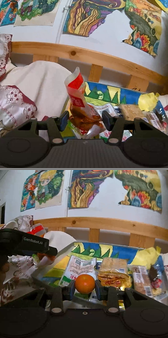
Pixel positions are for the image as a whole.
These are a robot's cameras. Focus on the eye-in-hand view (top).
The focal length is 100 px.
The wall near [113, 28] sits 39.2 cm from the camera.
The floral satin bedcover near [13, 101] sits 18.8 cm from the camera.
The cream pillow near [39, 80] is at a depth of 28.1 cm.
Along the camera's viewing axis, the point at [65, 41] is 41.5 cm out.
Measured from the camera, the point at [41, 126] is 8.5 cm away.
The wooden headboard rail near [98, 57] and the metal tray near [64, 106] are 23.7 cm apart.
